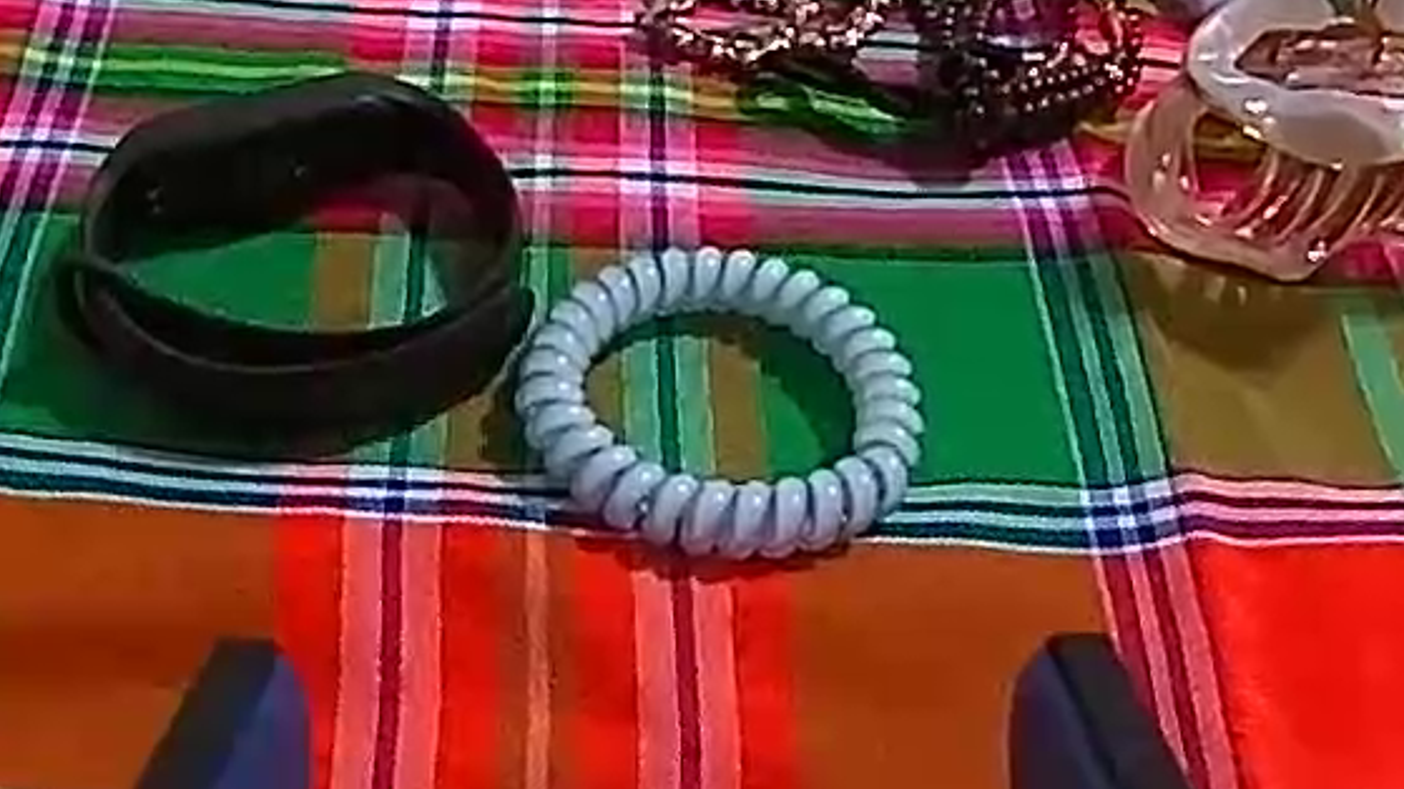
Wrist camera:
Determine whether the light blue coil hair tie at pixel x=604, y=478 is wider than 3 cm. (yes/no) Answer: Yes.
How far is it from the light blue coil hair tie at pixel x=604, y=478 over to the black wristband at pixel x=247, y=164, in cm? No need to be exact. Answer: 7
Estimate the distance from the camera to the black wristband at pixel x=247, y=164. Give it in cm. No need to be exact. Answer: 22
